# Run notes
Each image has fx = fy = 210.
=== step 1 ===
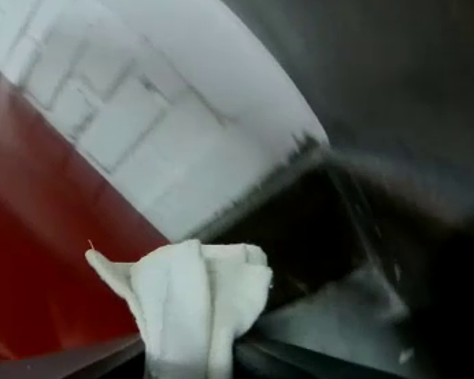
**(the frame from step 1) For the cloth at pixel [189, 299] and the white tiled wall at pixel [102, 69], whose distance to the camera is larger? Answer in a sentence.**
Ranking the cloth at pixel [189, 299] and the white tiled wall at pixel [102, 69] by depth, the farther comes out as the white tiled wall.

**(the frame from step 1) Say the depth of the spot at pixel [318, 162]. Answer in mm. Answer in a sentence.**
The camera is separated from the spot at pixel [318, 162] by 233mm.

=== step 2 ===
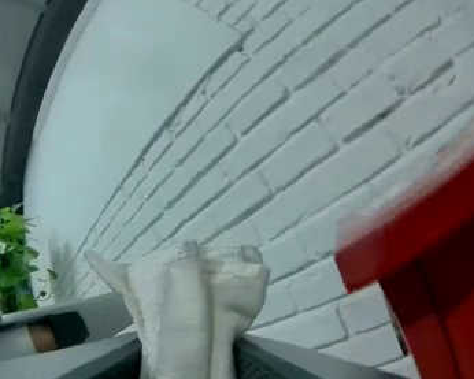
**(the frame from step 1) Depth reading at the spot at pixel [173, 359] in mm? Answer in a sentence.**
In camera coordinates, the spot at pixel [173, 359] has a depth of 60mm.

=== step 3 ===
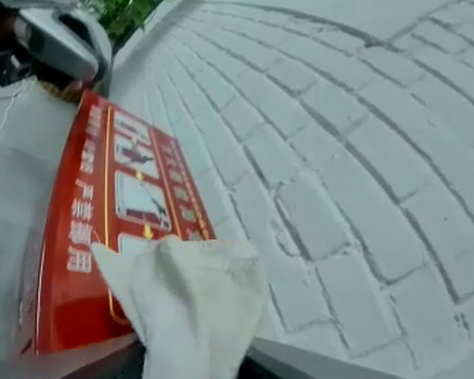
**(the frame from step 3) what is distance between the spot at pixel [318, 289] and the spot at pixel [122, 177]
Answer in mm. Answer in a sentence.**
distance from the spot at pixel [318, 289] to the spot at pixel [122, 177] is roughly 254mm

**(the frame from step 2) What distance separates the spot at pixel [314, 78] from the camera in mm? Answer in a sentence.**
Along the camera's viewing axis, the spot at pixel [314, 78] is 340mm out.

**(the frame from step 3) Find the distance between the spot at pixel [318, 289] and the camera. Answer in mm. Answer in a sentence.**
Relative to the camera, the spot at pixel [318, 289] sits at a depth of 224mm.

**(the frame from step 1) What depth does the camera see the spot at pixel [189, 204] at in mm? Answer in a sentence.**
The camera sees the spot at pixel [189, 204] at a depth of 262mm.

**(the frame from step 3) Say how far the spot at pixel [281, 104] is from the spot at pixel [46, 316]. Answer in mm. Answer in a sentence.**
The estimated distance from the spot at pixel [46, 316] to the spot at pixel [281, 104] is 421mm.

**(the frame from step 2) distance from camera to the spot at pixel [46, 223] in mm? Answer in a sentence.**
Seen from the camera, the spot at pixel [46, 223] lies at a depth of 1086mm.

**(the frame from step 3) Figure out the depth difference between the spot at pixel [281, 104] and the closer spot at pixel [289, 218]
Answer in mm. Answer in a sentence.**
Relative to the camera, the spot at pixel [281, 104] is deeper than the spot at pixel [289, 218] by 95mm.

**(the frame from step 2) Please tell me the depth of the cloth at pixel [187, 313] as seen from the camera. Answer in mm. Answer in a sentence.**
The depth of the cloth at pixel [187, 313] is 76mm.

